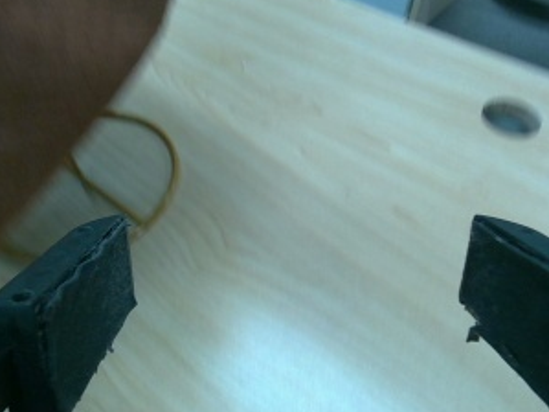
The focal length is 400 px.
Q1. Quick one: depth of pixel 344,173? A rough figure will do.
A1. The camera is 334 mm from pixel 344,173.

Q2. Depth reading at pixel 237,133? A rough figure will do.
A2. Pixel 237,133 sits about 361 mm away.

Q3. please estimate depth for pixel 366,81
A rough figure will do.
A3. 403 mm, roughly.

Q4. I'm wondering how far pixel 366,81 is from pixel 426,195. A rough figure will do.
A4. Somewhere around 145 mm.

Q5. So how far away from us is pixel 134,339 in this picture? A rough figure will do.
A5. I'd estimate 251 mm.

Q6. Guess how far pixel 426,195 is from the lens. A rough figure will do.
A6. I'd estimate 321 mm.

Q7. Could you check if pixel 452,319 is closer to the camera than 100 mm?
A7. nope

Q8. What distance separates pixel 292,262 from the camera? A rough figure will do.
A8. Close to 286 mm.

